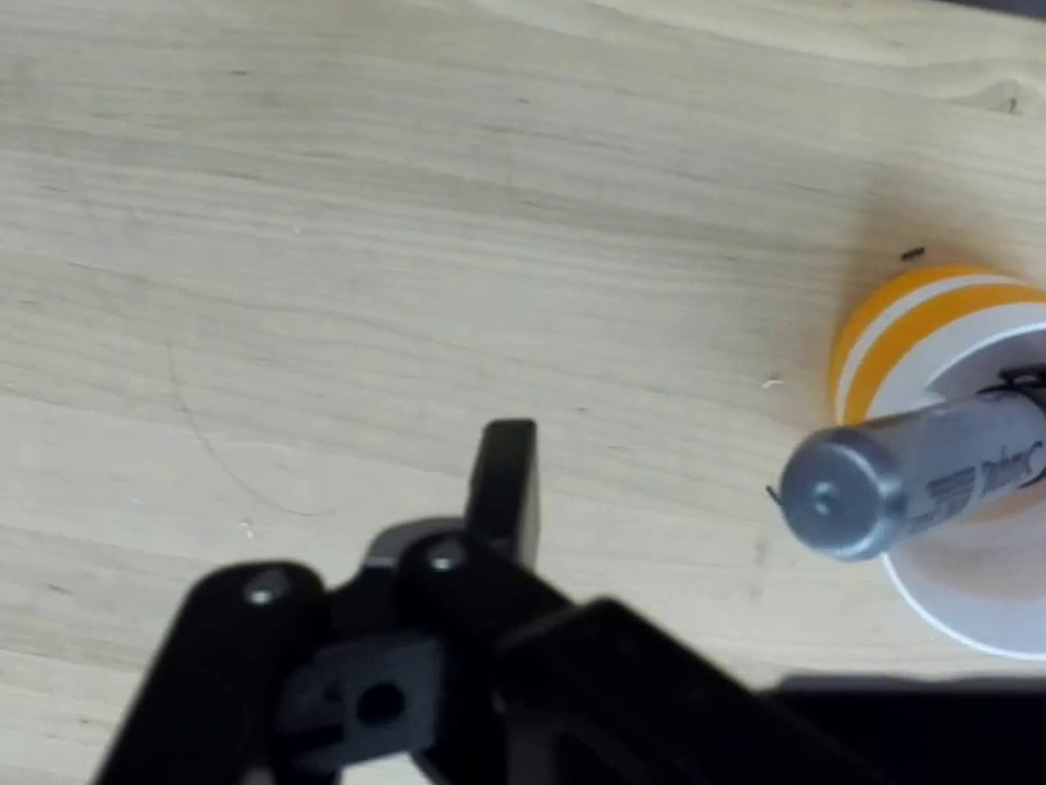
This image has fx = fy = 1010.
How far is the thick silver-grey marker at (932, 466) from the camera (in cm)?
16.4
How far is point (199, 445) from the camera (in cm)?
29.6
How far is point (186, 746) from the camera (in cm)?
8.5
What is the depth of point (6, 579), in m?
0.310
